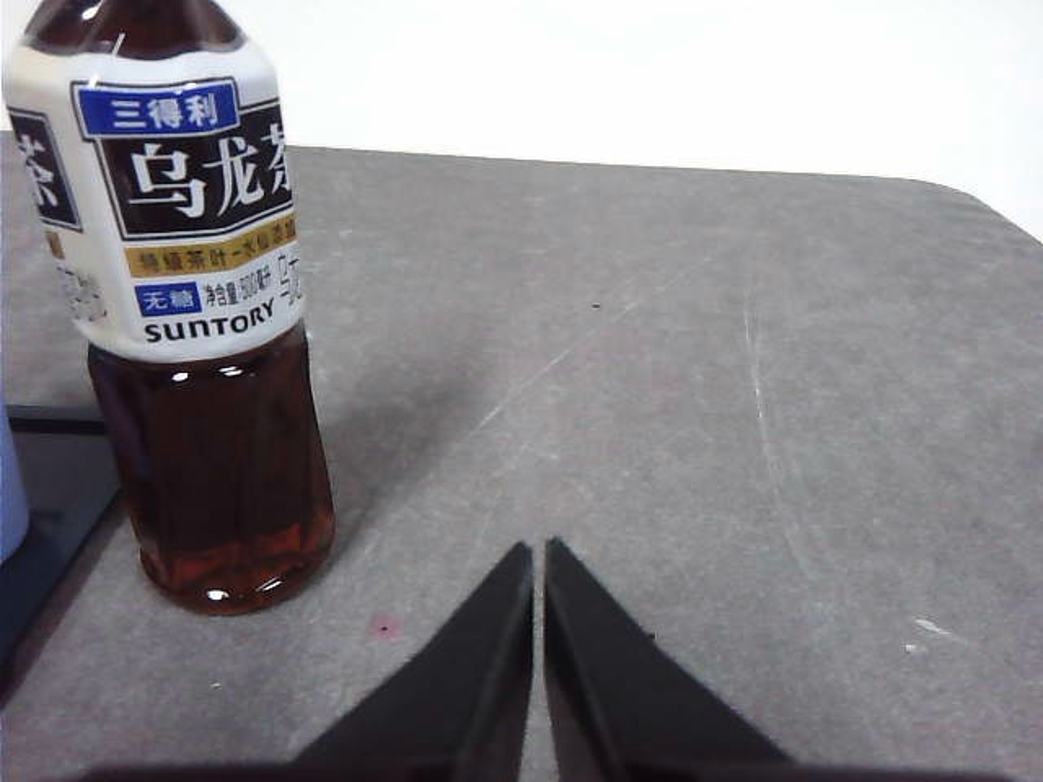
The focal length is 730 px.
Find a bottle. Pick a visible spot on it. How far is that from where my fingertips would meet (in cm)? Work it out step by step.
Where the fingertips would meet: at (540, 564), depth ≈ 12.3 cm
Bottle: at (142, 101), depth ≈ 16.0 cm
Forward = object depth − fingertip depth = 16.0 − 12.3 = 3.7 cm
Right of the fingertips ≈ -8.6 cm
Down from the fingertips ≈ -9.2 cm
Total distance = √(forward² + right² + down²) = √(3.7² + (-8.6)² + (-9.2)²) = 13.1 cm
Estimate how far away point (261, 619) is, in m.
0.247
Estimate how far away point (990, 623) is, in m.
0.264
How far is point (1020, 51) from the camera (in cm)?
63.4
